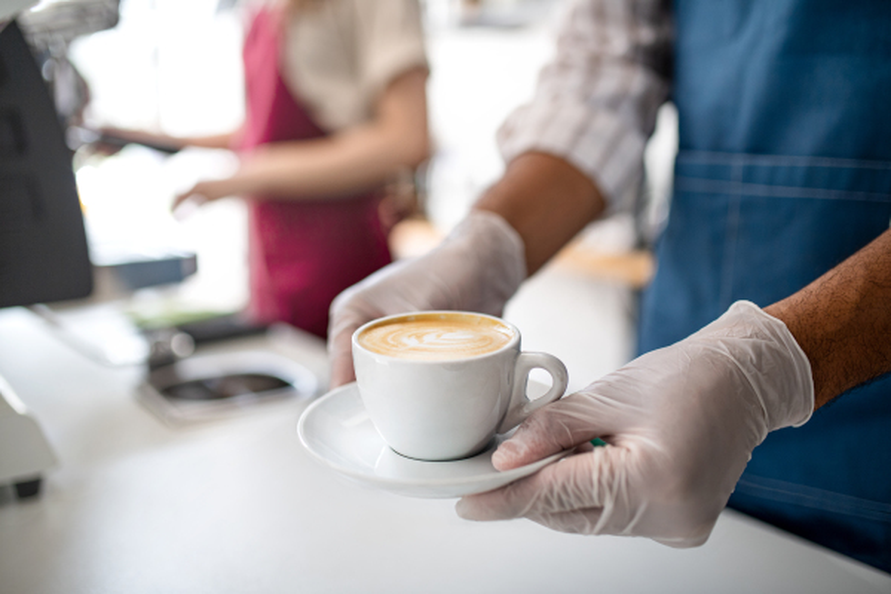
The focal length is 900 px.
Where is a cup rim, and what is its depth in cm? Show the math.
Location: (435, 361)
Edges: (352, 337), (519, 336)
Apparent size = sqrt((519 - 352)^2 + (337 - 336)^2) = 167 px
Physical size ≈ 8.9 cm
Distance from the camera = focal length * physical size / apparent size = 900 * 8.9 / 167 = 48.0 cm
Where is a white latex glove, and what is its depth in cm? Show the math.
Location: (657, 435)
Edges: (470, 519), (805, 355)
Apparent size = sqrt((805 - 470)^2 + (519 - 355)^2) = 373 px
Physical size ≈ 19.1 cm
Distance from the camera = focal length * physical size / apparent size = 900 * 19.1 / 373 = 46.1 cm
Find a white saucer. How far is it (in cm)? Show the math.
Location: (386, 467)
Edges: (297, 425), (538, 470)
Apparent size = sqrt((538 - 297)^2 + (470 - 425)^2) = 245 px
Physical size ≈ 12.9 cm
Distance from the camera = focal length * physical size / apparent size = 900 * 12.9 / 245 = 47.4 cm
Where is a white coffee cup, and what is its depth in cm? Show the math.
Location: (450, 391)
Edges: (363, 398), (566, 383)
Apparent size = sqrt((566 - 363)^2 + (398 - 383)^2) = 204 px
Physical size ≈ 10.7 cm
Distance from the camera = focal length * physical size / apparent size = 900 * 10.7 / 204 = 47.2 cm
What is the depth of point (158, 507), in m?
0.59
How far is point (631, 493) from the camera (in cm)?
44.5
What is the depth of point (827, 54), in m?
0.67
